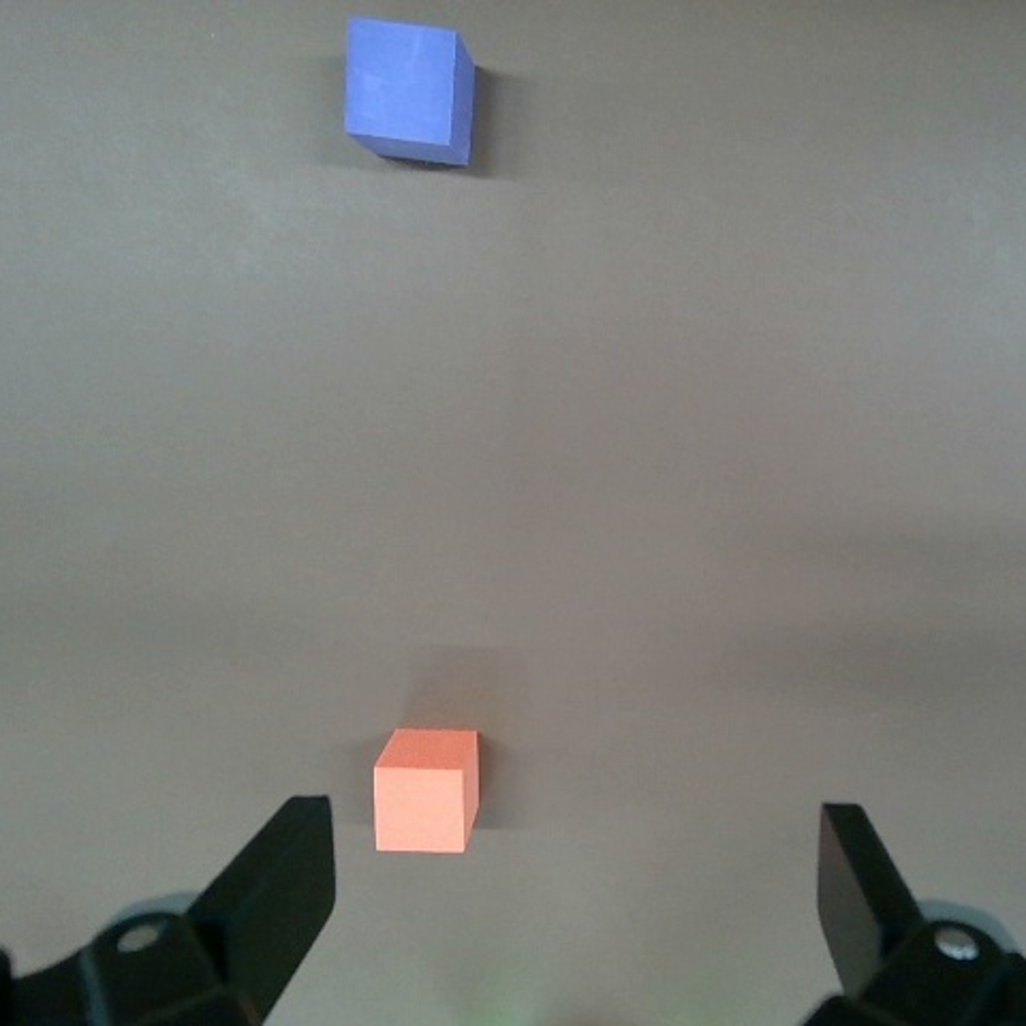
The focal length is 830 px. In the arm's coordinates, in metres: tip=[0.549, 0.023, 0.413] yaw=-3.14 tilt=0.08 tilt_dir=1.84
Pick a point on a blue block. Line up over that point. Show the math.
Blue block: at (411, 73)
Where the gripper would land: (603, 486)
Offset right in the image ≈ -0.102 m
Offset up in the image ≈ 0.243 m
Image right, in the arm's axes = (cos(yaw), sin(yaw)) = (cos(-3.14), sin(-3.14)) = (-1.000, -0.002)
Image up, in the arm's axes = (-sin(yaw), cos(yaw)) = (0.002, -1.000)
Move = offset right · image right + offset up · image up = -0.102 · (-1.000, -0.002) + 0.243 · (0.002, -1.000) = (0.102, -0.243) m
New position = tip + move = (0.549, 0.023) + (0.102, -0.243) = (0.651, -0.220) m
Length of the move = √(0.102² + (-0.243)²) = 0.264 m
Lined up already (within 0.02 m)? 0.264 ≥ 0.02, so no
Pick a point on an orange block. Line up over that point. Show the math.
Orange block: at (426, 779)
Where the gripper would land: (603, 486)
Offset right in the image ≈ -0.122 m
Offset up in the image ≈ -0.191 m
Image right, in the arm's axes = (cos(yaw), sin(yaw)) = (cos(-3.14), sin(-3.14)) = (-1.000, -0.002)
Image up, in the arm's axes = (-sin(yaw), cos(yaw)) = (0.002, -1.000)
Move = offset right · image right + offset up · image up = -0.122 · (-1.000, -0.002) + (-0.191) · (0.002, -1.000) = (0.122, 0.191) m
New position = tip + move = (0.549, 0.023) + (0.122, 0.191) = (0.671, 0.214) m
Length of the move = √(0.122² + 0.191²) = 0.227 m
Lined up already (within 0.02 m)? 0.227 ≥ 0.02, so no
